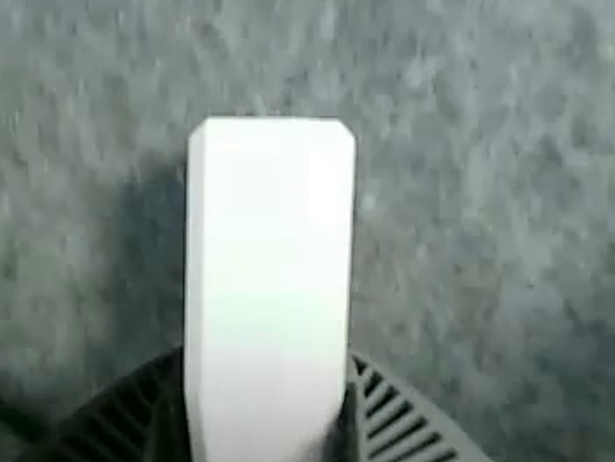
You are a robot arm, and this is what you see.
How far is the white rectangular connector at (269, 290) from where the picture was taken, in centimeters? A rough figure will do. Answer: 10
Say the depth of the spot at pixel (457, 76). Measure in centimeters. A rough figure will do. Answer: 13
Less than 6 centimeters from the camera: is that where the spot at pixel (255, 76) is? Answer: No.
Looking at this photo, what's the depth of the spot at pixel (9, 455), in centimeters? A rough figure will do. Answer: 16
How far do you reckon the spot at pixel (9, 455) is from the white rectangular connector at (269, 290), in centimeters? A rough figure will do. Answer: 9
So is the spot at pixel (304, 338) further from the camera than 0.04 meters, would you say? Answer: Yes.
